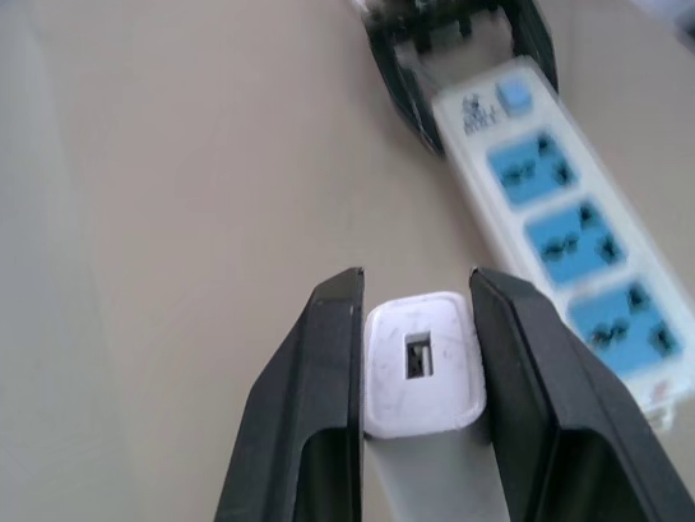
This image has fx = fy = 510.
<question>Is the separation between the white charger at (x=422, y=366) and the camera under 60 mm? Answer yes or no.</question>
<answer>No</answer>
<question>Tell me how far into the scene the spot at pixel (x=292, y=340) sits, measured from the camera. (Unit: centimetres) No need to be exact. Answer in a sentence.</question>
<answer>The distance between the lens and the spot at pixel (x=292, y=340) is 8 cm.</answer>
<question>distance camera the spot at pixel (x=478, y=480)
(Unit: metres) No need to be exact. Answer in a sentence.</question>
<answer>The spot at pixel (x=478, y=480) lies at roughly 0.08 m from the camera.</answer>
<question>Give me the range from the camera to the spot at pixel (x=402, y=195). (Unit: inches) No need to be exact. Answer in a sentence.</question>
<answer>The spot at pixel (x=402, y=195) appears at a camera distance of 11 in.</answer>
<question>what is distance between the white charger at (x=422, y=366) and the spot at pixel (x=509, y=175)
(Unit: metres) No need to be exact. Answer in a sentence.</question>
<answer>The white charger at (x=422, y=366) and the spot at pixel (x=509, y=175) sit about 0.16 m from each other.</answer>
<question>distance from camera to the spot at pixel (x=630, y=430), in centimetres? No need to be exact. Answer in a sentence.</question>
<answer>Relative to the camera, the spot at pixel (x=630, y=430) sits at a depth of 6 cm.</answer>
